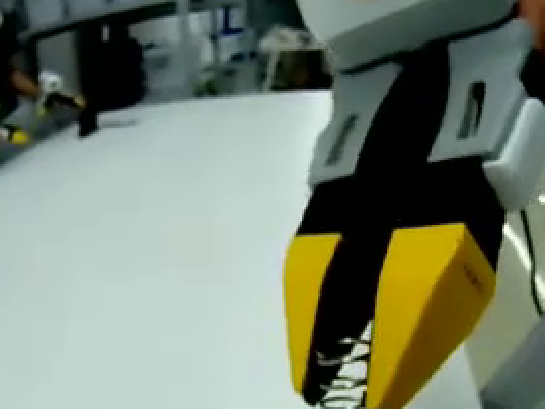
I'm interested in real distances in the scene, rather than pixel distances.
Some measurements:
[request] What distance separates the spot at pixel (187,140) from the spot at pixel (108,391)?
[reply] 82.1 centimetres.
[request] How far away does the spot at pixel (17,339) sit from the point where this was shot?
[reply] 42.3 centimetres.
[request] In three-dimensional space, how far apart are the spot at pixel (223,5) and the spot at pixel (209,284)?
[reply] 294.8 centimetres.
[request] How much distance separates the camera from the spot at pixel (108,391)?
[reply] 34.7 centimetres.
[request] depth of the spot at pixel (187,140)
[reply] 109.5 centimetres.
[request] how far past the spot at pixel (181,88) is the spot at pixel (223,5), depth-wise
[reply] 70.4 centimetres.
